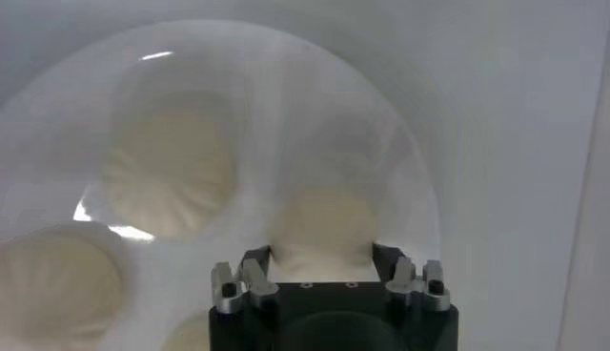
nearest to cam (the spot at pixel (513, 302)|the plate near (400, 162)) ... The plate near (400, 162).
